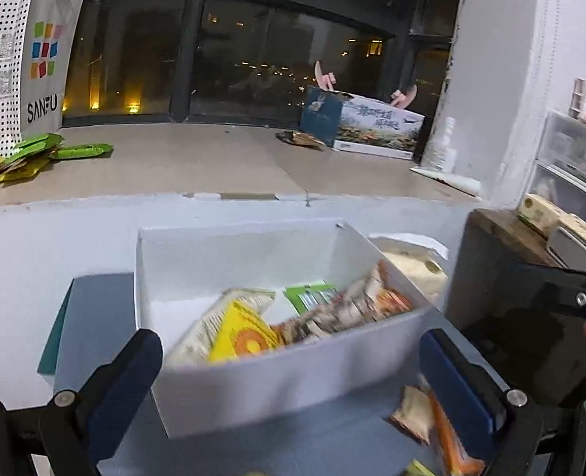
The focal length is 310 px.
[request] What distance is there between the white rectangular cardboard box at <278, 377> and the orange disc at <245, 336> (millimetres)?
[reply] about 99 mm
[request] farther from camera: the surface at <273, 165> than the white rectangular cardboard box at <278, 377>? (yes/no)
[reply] yes
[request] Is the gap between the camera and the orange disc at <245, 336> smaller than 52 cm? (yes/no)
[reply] yes
